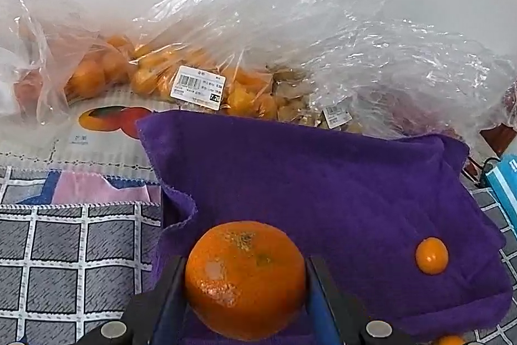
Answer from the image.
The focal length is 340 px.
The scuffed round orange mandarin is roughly 3.9cm across.
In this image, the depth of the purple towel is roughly 32.1cm.
